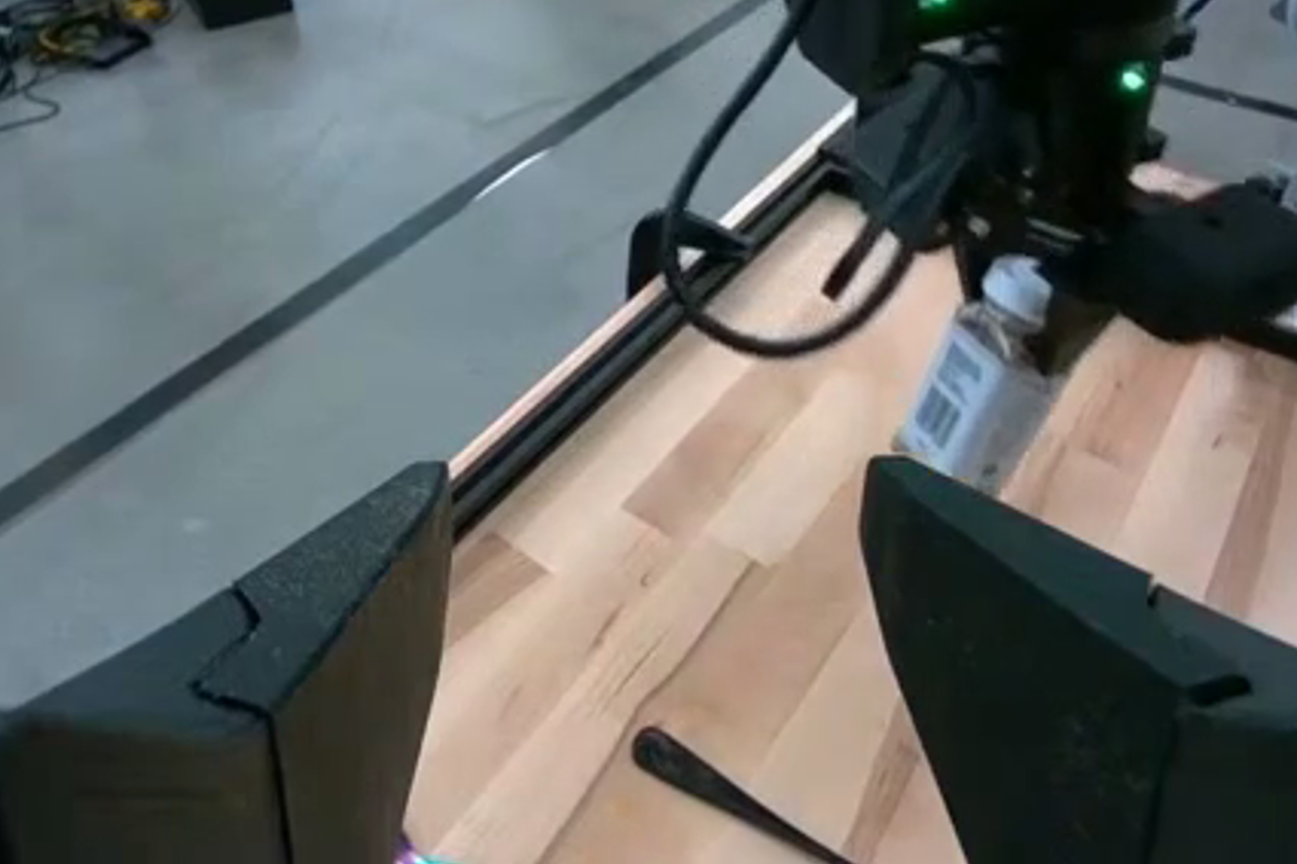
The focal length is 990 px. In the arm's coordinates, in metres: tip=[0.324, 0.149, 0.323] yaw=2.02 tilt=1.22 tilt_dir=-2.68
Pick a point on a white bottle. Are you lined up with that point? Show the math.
White bottle: pixel (984, 398)
Where the gripper would land if lowered straight down: below the image
Gap right in the image ≈ 0.156 m
Gap up in the image ≈ 0.224 m
Image right, in the arm's axes = (cos(yaw), sin(yaw)) = (cos(2.02), sin(2.02)) = (-0.434, 0.901)
Image up, in the arm's axes = (-sin(yaw), cos(yaw)) = (-0.901, -0.434)
Move = gap right × image right + gap up × image up = 0.156 × (-0.434, 0.901) + 0.224 × (-0.901, -0.434) = (-0.270, 0.043) m
Goal = tip + move = (0.324, 0.149) + (-0.270, 0.043) = (0.054, 0.192) m
Distance to move = √((-0.270)² + 0.043²) = 0.273 m
Lined up (within 0.02 m)? 0.273 ≥ 0.02, so no
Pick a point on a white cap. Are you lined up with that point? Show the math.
White cap: pixel (1011, 285)
Where the gripper would land if lowered straight down: below the image
Gap right in the image ≈ 0.155 m
Gap up in the image ≈ 0.230 m
Image right, in the arm's axes = (cos(yaw), sin(yaw)) = (cos(2.02), sin(2.02)) = (-0.434, 0.901)
Image up, in the arm's axes = (-sin(yaw), cos(yaw)) = (-0.901, -0.434)
Move = gap right × image right + gap up × image up = 0.155 × (-0.434, 0.901) + 0.230 × (-0.901, -0.434) = (-0.275, 0.040) m
Goal = tip + move = (0.324, 0.149) + (-0.275, 0.040) = (0.049, 0.189) m
Distance to move = √((-0.275)² + 0.040²) = 0.278 m
Lined up (within 0.02 m)? 0.278 ≥ 0.02, so no
